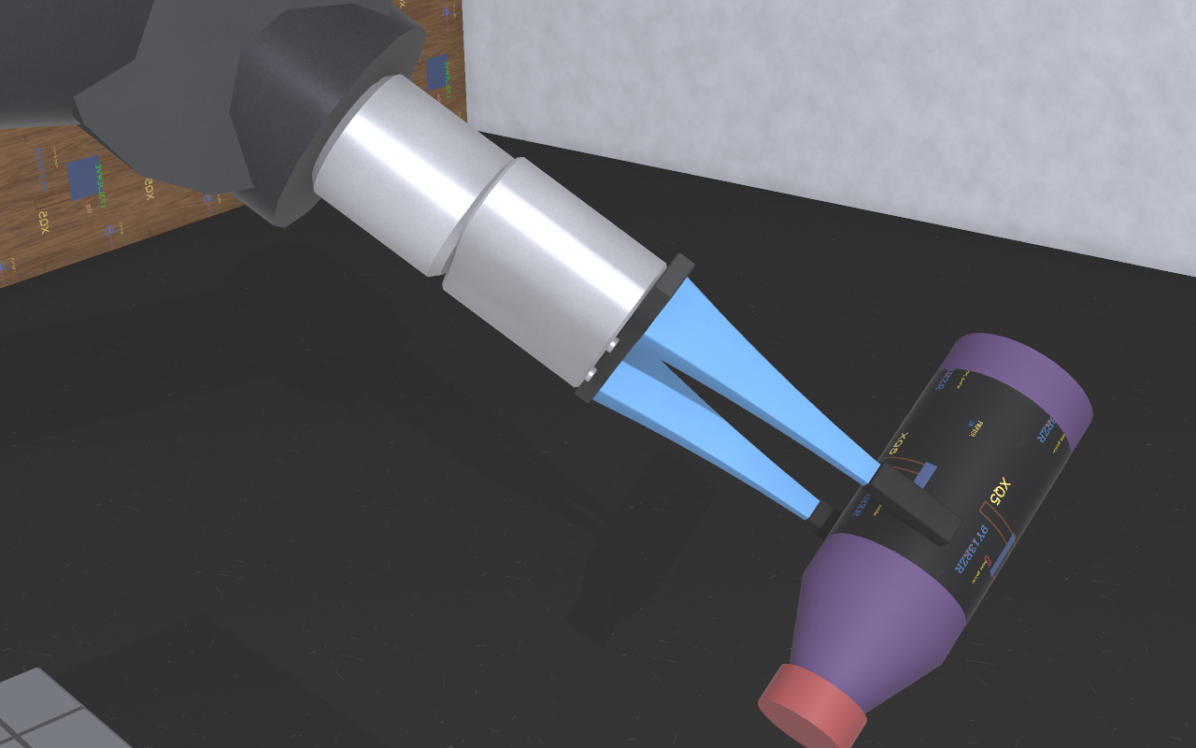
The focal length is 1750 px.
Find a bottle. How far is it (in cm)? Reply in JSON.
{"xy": [897, 576], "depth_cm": 51.1}
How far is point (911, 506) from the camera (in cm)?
50.7
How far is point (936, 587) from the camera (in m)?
0.512
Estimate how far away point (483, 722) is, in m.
1.961
